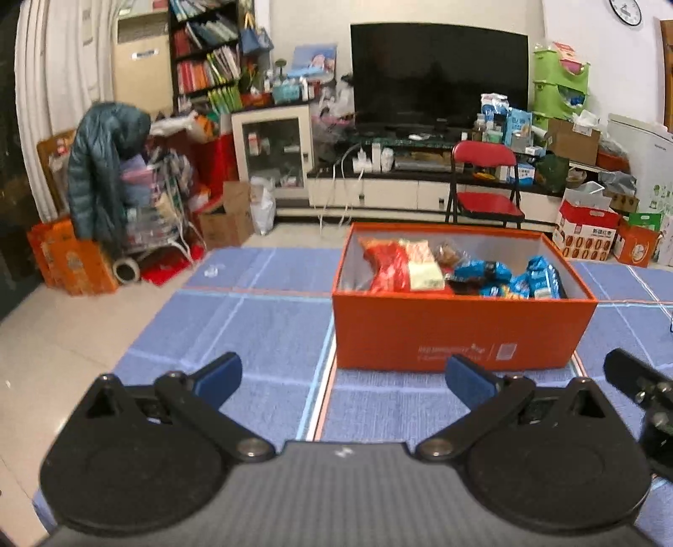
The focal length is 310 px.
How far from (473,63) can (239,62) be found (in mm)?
1436

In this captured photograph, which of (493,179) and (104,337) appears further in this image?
(493,179)

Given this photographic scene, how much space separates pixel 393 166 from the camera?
5.150 ft

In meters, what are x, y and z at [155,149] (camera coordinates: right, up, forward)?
(-0.931, 0.637, 1.223)

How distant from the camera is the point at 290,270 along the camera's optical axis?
1.780 feet

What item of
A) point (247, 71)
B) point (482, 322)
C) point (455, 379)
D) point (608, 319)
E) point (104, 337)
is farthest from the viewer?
point (247, 71)

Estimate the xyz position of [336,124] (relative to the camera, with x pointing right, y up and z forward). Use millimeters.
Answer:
(-56, 834, 1543)

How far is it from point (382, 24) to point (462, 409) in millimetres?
1874

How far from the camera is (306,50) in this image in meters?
1.73

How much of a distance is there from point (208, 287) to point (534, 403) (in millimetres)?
520

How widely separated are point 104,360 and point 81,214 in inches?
24.58

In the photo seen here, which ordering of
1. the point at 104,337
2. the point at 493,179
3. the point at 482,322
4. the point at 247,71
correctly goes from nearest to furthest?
the point at 482,322 → the point at 104,337 → the point at 493,179 → the point at 247,71

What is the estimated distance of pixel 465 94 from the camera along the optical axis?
1456mm

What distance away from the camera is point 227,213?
1.41 meters

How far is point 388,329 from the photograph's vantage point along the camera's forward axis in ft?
1.00

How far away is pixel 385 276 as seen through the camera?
0.998ft

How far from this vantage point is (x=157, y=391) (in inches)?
3.15

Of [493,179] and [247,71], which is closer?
[493,179]

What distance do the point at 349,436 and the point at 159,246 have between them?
1347 mm

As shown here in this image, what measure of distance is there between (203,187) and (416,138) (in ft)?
4.02

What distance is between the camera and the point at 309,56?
1743mm

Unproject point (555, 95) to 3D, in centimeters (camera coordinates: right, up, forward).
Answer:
(124.6, 110.5, 132.0)

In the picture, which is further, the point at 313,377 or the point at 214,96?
the point at 214,96
